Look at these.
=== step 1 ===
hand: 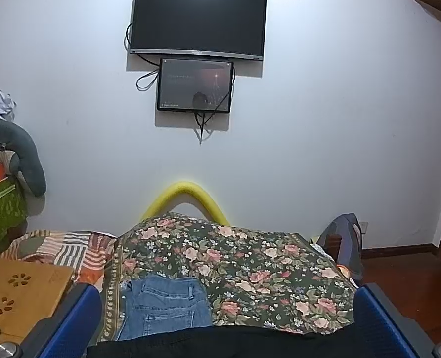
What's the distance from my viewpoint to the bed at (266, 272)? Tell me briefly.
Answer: Its depth is about 0.86 meters.
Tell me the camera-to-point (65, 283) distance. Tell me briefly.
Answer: 0.79 meters from the camera.
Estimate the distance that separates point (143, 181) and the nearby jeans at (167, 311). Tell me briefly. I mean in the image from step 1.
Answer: Roughly 1.15 meters.
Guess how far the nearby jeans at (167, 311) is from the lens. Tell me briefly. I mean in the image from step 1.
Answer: 0.67 meters from the camera.
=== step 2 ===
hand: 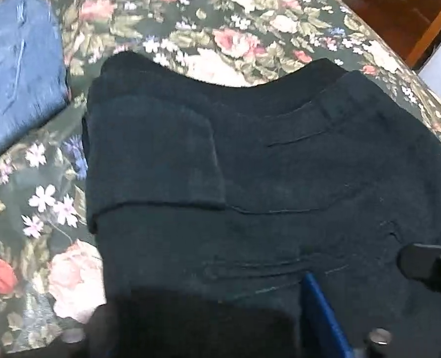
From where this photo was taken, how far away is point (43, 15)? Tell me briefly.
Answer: Looks like 0.27 meters.
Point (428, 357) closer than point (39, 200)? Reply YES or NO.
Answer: YES.
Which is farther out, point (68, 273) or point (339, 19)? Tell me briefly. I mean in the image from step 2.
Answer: Point (339, 19) lies farther out.
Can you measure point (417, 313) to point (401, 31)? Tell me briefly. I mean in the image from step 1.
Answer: Looks like 1.87 meters.
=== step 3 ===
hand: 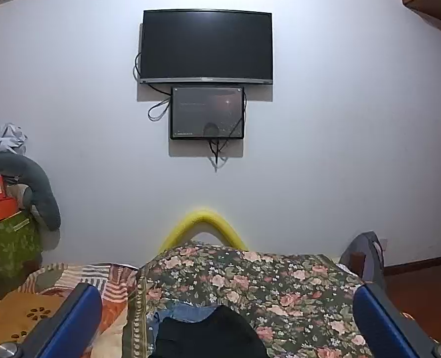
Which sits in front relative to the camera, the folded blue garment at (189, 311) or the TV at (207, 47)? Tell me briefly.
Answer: I'd say the folded blue garment.
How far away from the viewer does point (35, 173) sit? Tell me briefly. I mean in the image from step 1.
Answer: Close to 1.52 meters.
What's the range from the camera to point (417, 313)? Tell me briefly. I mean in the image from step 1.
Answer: Roughly 1.38 meters from the viewpoint.
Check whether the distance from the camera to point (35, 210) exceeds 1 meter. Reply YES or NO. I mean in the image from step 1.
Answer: YES.
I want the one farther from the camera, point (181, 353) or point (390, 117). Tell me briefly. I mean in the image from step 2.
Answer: Point (390, 117), it's more distant.
